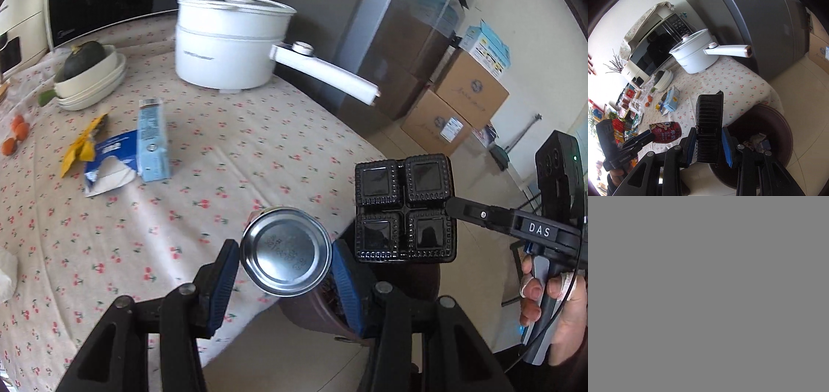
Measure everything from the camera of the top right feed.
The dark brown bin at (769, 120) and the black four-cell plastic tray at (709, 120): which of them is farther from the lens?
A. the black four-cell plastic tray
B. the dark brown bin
B.
